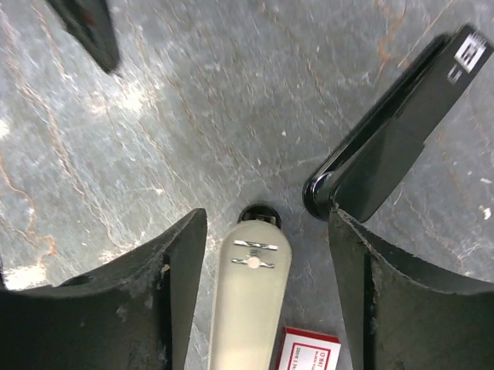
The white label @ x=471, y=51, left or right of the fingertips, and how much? right by 12.1 centimeters
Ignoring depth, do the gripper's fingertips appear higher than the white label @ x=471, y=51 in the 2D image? no
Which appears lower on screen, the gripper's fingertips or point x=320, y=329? point x=320, y=329
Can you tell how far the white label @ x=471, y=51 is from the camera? 19.5 centimeters
